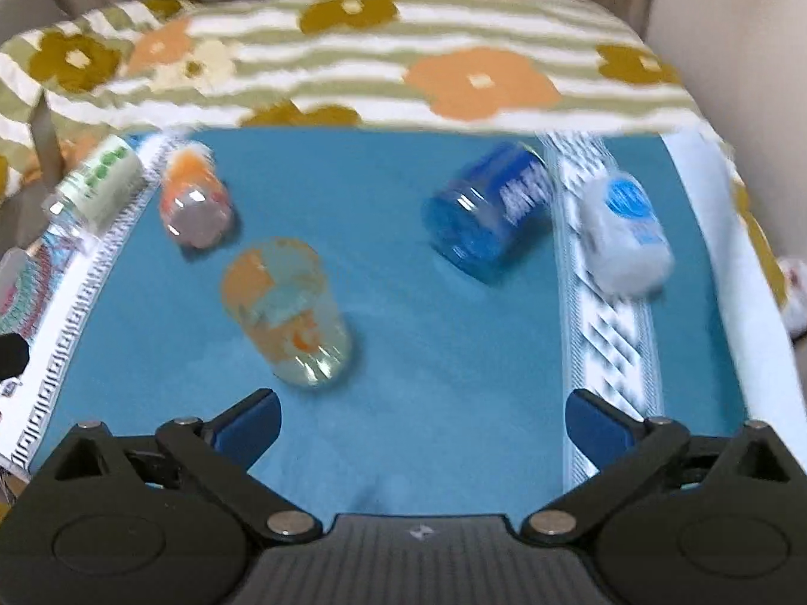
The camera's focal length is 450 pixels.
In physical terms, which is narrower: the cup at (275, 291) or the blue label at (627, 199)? The blue label
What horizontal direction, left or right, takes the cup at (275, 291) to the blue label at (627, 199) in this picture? Right
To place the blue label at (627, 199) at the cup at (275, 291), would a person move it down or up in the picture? Down
